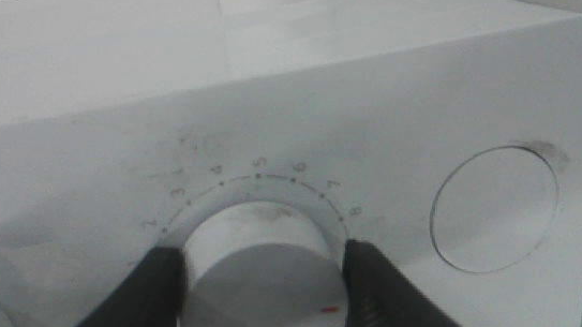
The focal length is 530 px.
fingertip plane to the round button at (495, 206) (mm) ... 18
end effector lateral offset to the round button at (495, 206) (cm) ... right 5.9
